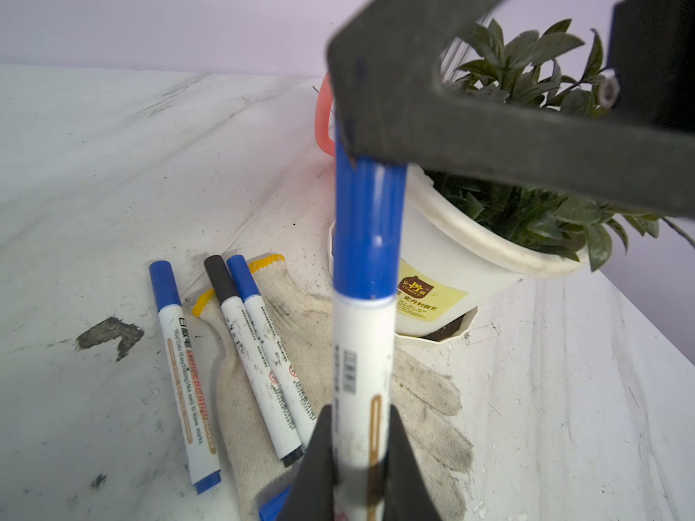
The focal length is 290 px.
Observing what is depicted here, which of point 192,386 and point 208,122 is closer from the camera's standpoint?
point 192,386

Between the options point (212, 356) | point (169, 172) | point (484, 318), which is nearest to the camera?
point (212, 356)

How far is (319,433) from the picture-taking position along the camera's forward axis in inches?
2.76

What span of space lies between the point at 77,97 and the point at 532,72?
1.214ft

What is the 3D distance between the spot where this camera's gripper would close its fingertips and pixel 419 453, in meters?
0.143

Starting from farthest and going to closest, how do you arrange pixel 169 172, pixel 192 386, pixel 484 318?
pixel 484 318, pixel 169 172, pixel 192 386

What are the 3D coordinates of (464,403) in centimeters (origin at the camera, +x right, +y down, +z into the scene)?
(10.0, 11.3, 24.6)

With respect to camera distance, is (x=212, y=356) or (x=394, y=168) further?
(x=212, y=356)

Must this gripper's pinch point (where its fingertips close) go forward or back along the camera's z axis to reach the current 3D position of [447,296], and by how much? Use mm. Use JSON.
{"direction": "forward", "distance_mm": 99}

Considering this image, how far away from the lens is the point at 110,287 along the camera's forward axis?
0.205m

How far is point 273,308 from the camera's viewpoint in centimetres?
22.6

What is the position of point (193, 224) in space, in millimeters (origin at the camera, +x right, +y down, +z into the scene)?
(-127, -28, 251)

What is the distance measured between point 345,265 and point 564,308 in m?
0.418

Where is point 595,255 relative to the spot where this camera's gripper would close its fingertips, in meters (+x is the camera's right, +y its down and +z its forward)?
(0.107, -0.052, 0.030)

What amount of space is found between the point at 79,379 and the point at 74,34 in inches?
11.76

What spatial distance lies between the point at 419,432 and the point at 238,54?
0.436 m

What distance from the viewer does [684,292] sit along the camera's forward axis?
1.374 ft

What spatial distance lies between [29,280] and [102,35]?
24.1 centimetres

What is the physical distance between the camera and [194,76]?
35.3cm

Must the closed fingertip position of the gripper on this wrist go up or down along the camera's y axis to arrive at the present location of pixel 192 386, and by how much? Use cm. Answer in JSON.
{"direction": "down", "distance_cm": 2.0}

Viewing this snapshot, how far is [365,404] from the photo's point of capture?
2.44 inches

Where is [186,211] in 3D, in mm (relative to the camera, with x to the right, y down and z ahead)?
(-135, -39, 255)

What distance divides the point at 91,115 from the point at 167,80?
0.310ft

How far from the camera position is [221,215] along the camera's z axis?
0.265 meters

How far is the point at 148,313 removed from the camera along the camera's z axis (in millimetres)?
205

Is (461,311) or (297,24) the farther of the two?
(297,24)

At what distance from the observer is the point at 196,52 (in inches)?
13.64
